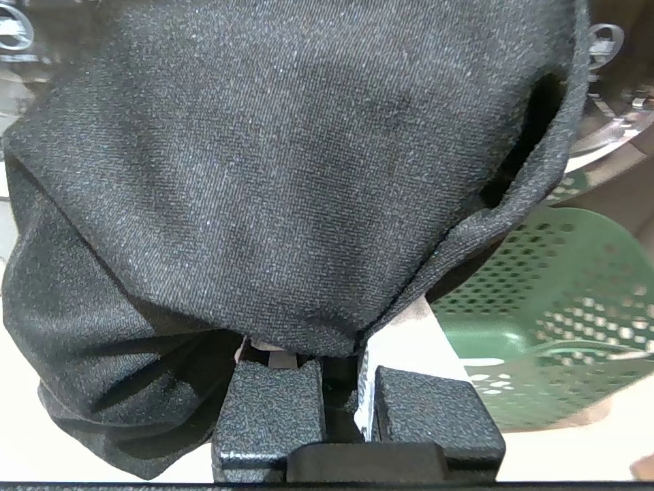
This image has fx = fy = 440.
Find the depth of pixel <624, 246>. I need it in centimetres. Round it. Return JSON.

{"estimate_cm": 70}

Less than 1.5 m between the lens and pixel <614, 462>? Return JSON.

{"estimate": true}

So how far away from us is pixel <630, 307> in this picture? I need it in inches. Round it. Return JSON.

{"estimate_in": 27}

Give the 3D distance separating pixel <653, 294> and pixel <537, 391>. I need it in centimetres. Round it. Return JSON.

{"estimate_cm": 22}

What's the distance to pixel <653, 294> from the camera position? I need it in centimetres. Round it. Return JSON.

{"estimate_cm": 65}

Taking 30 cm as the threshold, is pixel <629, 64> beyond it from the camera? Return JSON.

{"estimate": true}

